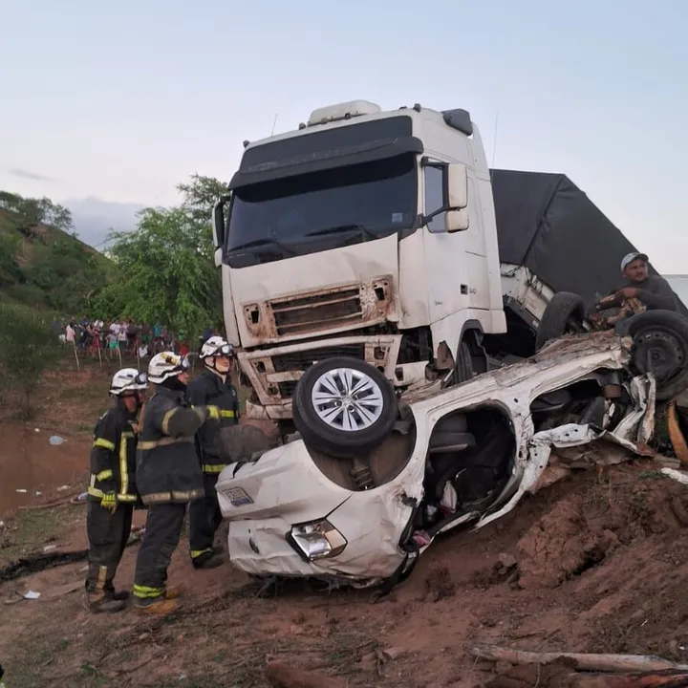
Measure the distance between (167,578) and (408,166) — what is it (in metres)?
3.69

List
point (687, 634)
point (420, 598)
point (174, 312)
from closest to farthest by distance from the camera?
point (687, 634), point (420, 598), point (174, 312)

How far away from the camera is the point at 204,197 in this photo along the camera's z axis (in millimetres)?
23984

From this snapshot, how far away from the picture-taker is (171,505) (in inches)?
196

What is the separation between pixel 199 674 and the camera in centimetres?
372

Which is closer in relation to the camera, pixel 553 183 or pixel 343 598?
pixel 343 598

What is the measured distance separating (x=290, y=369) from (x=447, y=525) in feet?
6.61

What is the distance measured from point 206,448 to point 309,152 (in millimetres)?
2620

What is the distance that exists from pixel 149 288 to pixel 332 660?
2159 cm

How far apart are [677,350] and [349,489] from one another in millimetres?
2843

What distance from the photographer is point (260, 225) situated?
20.4 ft

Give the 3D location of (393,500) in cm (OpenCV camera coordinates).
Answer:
(27, 86, 404)

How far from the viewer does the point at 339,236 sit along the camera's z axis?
5.74 m

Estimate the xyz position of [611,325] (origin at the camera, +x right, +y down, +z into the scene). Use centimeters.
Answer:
(221, -15, 609)

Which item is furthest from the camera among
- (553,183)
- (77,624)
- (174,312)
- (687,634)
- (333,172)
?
(174,312)

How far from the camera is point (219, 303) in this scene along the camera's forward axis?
79.4 feet

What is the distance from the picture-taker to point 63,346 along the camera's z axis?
21.0 m

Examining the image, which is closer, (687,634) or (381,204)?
(687,634)

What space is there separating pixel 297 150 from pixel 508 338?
2.93m

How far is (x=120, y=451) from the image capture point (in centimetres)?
539

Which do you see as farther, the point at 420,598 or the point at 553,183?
the point at 553,183

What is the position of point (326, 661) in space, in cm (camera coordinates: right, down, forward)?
(-8, 150, 347)

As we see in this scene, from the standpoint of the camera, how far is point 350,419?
13.7ft
